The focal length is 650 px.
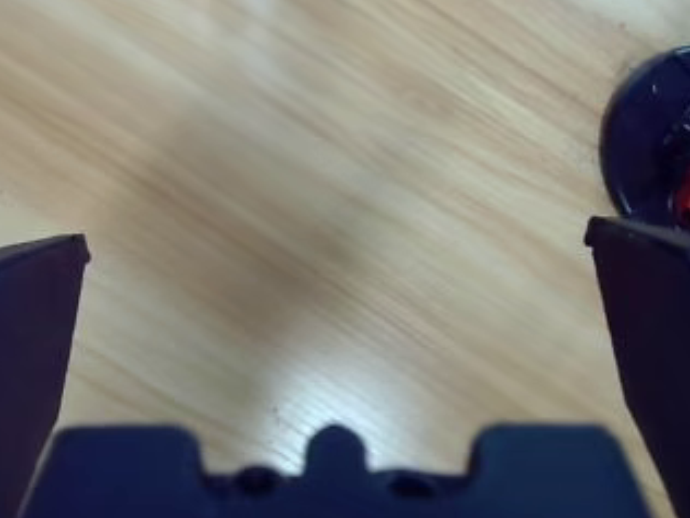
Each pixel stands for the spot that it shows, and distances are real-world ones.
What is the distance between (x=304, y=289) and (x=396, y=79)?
0.110 meters

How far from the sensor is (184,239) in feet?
0.949

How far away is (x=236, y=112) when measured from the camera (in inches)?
11.78

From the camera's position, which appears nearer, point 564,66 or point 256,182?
point 256,182

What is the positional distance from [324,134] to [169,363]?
0.126 meters

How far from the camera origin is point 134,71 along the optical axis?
29.5 centimetres

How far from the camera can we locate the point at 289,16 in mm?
308

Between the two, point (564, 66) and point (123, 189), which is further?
point (564, 66)

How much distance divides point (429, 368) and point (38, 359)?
0.724 feet

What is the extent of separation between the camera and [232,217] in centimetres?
29.3

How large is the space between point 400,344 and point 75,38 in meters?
0.203

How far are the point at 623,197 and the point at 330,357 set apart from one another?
158 millimetres

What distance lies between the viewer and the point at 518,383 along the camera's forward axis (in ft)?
0.994

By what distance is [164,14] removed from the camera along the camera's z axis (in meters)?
0.300

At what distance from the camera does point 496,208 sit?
311 millimetres

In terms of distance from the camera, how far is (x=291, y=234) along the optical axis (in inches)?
11.66

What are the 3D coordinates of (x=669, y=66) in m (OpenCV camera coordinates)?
(0.158, -0.094, 0.321)

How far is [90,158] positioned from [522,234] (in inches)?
7.97

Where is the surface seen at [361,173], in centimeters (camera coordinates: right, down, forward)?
(0.8, -4.0, 30.4)

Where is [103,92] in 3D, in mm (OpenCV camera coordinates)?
(-109, -75, 292)
